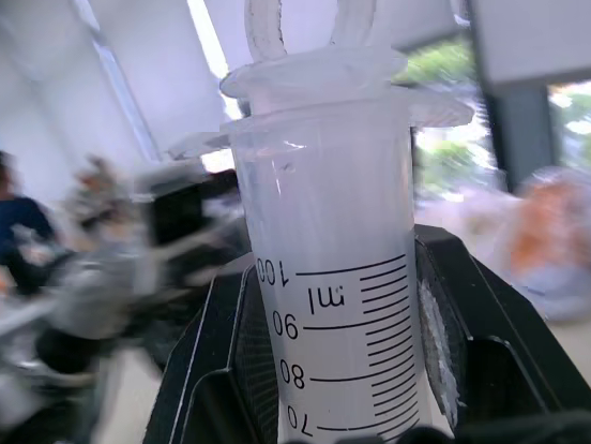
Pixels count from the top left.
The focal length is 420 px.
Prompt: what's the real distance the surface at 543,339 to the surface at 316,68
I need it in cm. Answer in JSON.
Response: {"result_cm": 5.6}

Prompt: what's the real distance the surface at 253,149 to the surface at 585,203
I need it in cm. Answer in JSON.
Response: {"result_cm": 45.0}

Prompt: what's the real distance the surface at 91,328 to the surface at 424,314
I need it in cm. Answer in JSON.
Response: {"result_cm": 30.0}

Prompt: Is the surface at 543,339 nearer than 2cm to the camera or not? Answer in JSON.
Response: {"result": false}

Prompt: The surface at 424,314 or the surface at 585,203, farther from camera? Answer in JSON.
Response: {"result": "surface at 585,203"}

